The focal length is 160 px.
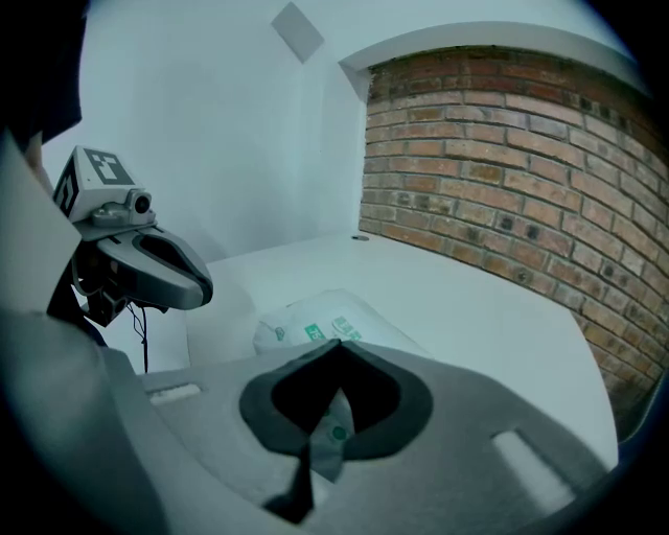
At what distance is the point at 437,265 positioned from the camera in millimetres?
390

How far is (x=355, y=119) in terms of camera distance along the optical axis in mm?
468

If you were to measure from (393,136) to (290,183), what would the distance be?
0.396m

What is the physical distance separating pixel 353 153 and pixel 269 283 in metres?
0.552

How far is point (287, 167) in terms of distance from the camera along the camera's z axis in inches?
16.16

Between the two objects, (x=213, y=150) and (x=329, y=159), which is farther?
(x=329, y=159)

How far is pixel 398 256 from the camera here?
430 mm

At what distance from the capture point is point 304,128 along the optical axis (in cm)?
38.7

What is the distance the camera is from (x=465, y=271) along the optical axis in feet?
1.211

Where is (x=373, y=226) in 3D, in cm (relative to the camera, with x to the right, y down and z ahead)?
(14.1, -16.1, 61.9)

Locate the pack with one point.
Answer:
[318,317]

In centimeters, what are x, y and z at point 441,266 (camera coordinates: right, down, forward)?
(27.9, 0.3, 38.5)

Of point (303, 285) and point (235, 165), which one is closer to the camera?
point (303, 285)

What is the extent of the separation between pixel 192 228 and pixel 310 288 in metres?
0.354

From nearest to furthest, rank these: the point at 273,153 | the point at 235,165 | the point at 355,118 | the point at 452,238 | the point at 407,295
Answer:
the point at 407,295 → the point at 235,165 → the point at 273,153 → the point at 452,238 → the point at 355,118

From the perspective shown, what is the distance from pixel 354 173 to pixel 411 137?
0.795 feet

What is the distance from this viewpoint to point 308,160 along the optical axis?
0.438m

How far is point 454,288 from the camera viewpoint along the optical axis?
0.962 feet
